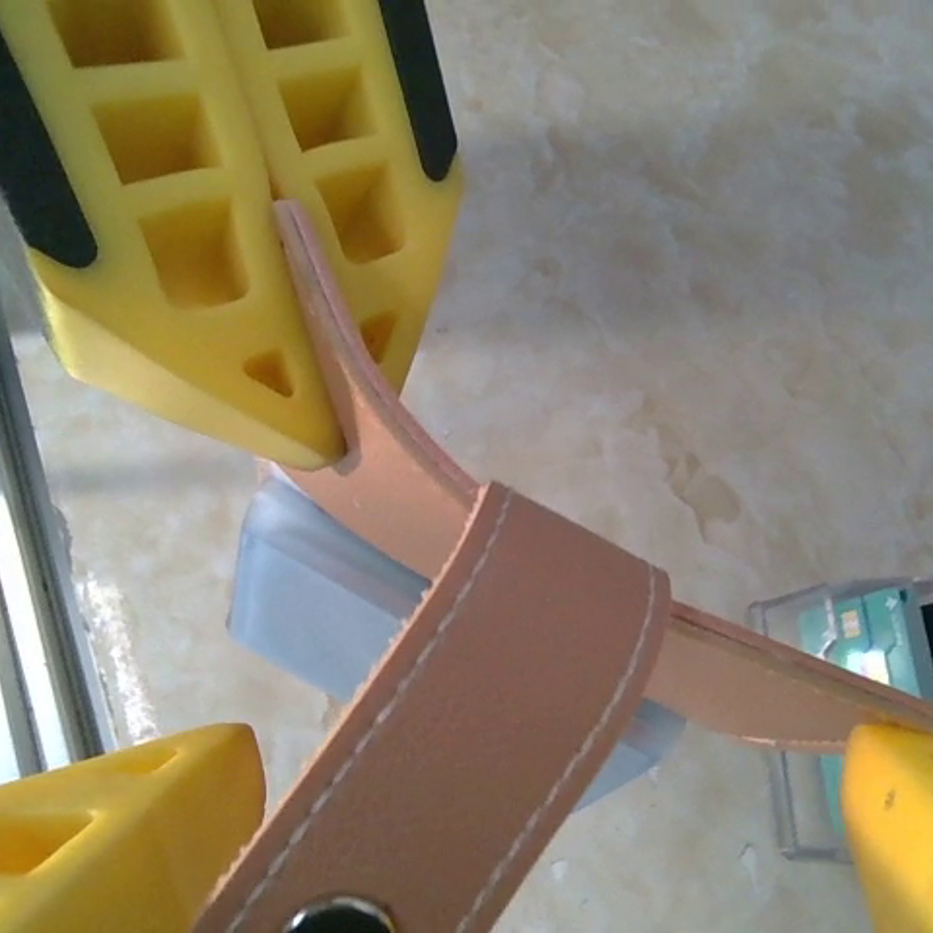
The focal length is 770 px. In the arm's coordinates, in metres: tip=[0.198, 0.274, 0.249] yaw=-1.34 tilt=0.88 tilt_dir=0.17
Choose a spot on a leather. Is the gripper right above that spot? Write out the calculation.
Leather: at (492, 710)
Going straight down, the gripper lands at: (555, 763)
Error right in the picture ~ -0.008 m
Error up in the picture ~ 0.002 m
Picture right, in the arm's axes = (cos(yaw), sin(yaw)) = (cos(-1.34), sin(-1.34)) = (0.229, -0.973)
Picture up, in the arm's axes = (-sin(yaw), cos(yaw)) = (0.973, 0.229)
Move = error right * picture right + error up * picture up = -0.008 * (0.229, -0.973) + 0.002 * (0.973, 0.229) = (0.000, 0.008) m
Goal = tip + move = (0.198, 0.274) + (0.000, 0.008) = (0.198, 0.282) m
Length of the move = sqrt(0.000**2 + 0.008**2) = 0.008 m
Lined up (within 0.02 m)? 0.008 < 0.02, so yes
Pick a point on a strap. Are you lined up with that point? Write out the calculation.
Strap: at (461, 757)
Going straight down, the gripper lands at: (555, 763)
Error right in the picture ~ -0.011 m
Error up in the picture ~ -0.002 m
Picture right, in the arm's axes = (cos(yaw), sin(yaw)) = (cos(-1.34), sin(-1.34)) = (0.229, -0.973)
Picture up, in the arm's axes = (-sin(yaw), cos(yaw)) = (0.973, 0.229)
Move = error right * picture right + error up * picture up = -0.011 * (0.229, -0.973) + (-0.002) * (0.973, 0.229) = (-0.004, 0.010) m
Goal = tip + move = (0.198, 0.274) + (-0.004, 0.010) = (0.194, 0.284) m
Length of the move = sqrt((-0.004)**2 + 0.010**2) = 0.011 m
Lined up (within 0.02 m)? 0.011 < 0.02, so yes
